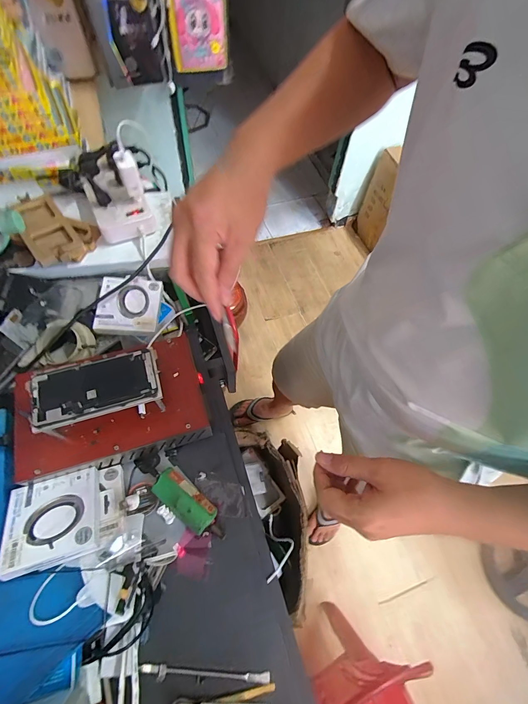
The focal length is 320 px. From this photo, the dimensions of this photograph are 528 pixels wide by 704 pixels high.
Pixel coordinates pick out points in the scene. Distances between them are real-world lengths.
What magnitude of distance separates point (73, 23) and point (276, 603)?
1398mm

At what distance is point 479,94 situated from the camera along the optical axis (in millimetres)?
190

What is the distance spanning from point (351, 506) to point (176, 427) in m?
0.262

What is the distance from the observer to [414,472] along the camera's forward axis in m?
0.308

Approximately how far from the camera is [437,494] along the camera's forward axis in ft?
0.965

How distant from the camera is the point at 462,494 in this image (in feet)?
0.966

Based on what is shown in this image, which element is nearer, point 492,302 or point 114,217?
point 492,302

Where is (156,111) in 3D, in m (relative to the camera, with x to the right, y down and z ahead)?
(-0.367, -0.822, 1.095)

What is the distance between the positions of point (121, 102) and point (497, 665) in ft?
6.997

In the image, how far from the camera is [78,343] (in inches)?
21.10

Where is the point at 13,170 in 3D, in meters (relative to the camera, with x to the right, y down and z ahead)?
(-0.514, -0.374, 0.658)

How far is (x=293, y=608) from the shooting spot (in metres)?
0.805

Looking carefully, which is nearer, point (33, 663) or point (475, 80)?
point (475, 80)

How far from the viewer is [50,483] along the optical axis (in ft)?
1.443

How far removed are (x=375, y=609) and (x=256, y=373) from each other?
93.2cm

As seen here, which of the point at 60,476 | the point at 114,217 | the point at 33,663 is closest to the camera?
the point at 33,663

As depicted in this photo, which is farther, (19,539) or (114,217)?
(114,217)

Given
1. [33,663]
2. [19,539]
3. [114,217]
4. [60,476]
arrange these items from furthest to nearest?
1. [114,217]
2. [60,476]
3. [19,539]
4. [33,663]

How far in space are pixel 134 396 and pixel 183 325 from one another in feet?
0.750

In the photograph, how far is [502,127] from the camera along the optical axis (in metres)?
0.185

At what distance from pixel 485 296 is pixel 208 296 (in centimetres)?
22.9

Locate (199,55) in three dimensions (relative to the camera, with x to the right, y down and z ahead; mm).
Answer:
(-190, -870, 940)

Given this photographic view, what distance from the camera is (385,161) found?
1.466 meters
